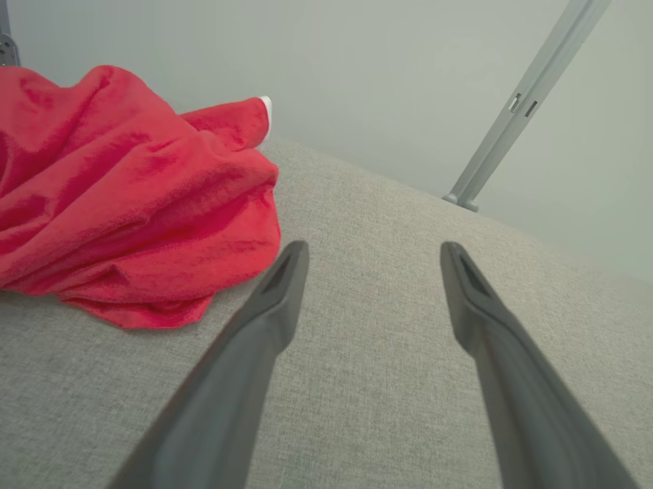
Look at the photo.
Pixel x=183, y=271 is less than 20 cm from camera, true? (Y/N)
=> Y
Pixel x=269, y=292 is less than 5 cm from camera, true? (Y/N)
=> N
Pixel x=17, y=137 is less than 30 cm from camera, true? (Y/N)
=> Y
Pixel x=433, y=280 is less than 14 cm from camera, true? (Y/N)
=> N
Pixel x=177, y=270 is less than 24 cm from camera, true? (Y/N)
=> Y
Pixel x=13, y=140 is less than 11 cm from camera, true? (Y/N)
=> N
